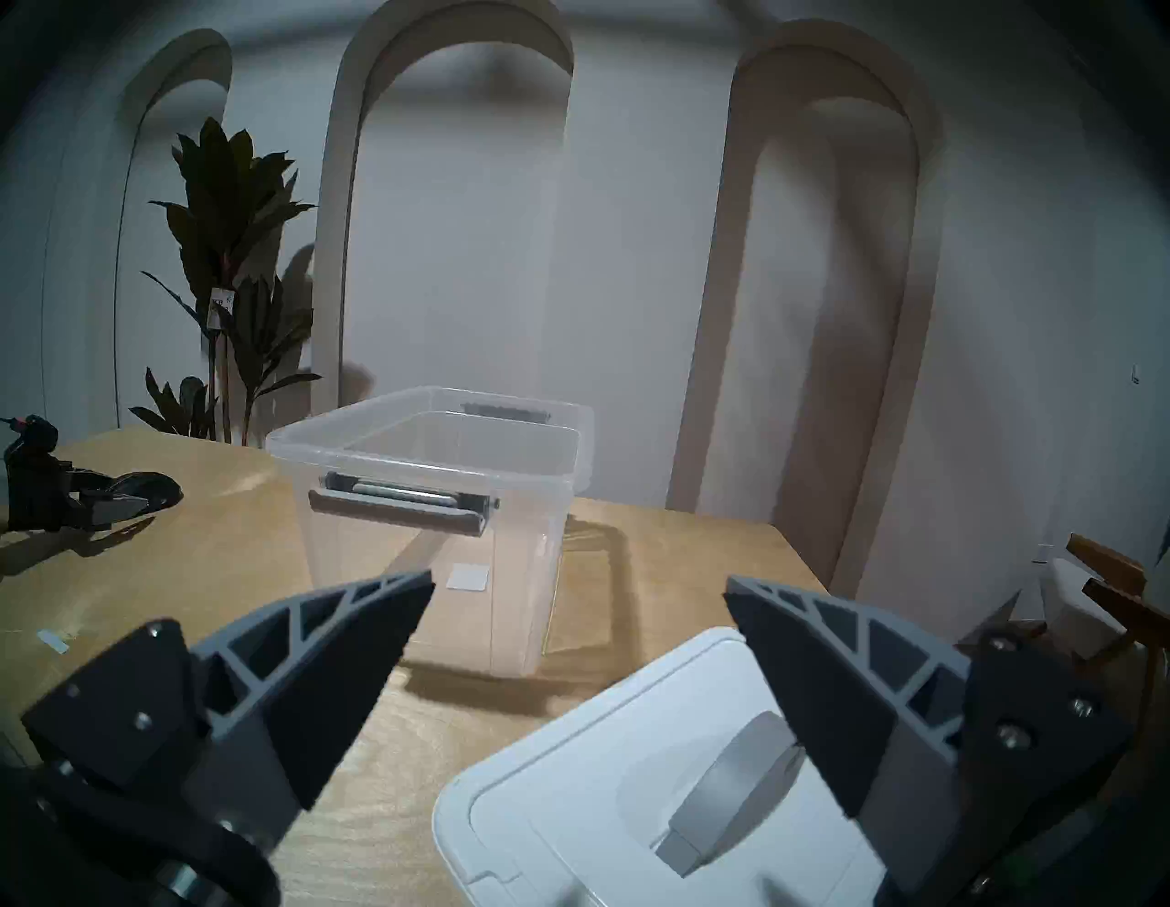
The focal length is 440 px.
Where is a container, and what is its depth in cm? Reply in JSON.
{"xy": [449, 483], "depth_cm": 23.8}
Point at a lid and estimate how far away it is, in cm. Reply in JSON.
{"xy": [558, 820], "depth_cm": 20.1}
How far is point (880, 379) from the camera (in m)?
1.616
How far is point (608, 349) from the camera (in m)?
1.446
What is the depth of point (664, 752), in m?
0.254
